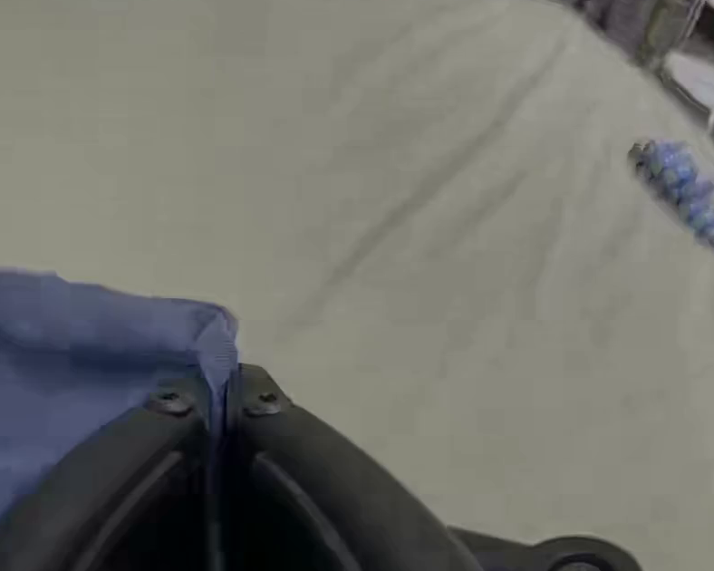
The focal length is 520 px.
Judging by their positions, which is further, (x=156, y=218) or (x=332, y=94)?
(x=332, y=94)

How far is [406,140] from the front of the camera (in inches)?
16.41

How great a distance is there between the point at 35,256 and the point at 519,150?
39.4cm

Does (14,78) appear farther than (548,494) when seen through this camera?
Yes

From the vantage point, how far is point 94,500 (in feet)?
0.220

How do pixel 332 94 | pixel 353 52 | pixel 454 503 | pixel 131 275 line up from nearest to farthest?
pixel 454 503 < pixel 131 275 < pixel 332 94 < pixel 353 52

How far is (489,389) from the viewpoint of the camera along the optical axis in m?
0.292

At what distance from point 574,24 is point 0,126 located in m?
0.818

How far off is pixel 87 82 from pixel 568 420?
45.1cm

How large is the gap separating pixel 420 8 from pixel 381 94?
10.19 inches

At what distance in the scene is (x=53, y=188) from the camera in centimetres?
30.2

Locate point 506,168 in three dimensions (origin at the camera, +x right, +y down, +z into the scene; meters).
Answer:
(0.128, -0.092, 0.423)

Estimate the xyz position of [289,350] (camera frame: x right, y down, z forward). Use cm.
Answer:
(-3.5, 3.5, 27.8)

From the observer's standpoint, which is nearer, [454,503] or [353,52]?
[454,503]

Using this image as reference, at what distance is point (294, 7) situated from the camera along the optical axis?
555mm

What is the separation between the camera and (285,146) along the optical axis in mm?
380

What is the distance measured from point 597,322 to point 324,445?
0.305m

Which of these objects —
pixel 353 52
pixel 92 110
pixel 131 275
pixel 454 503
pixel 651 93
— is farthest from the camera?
pixel 651 93

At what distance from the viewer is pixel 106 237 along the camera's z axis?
29.1cm

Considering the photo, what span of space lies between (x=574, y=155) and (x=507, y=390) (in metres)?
0.271

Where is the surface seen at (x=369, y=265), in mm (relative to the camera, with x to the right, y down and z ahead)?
(8, -12, 326)

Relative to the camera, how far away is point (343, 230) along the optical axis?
1.111 ft

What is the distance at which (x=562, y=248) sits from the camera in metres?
0.377
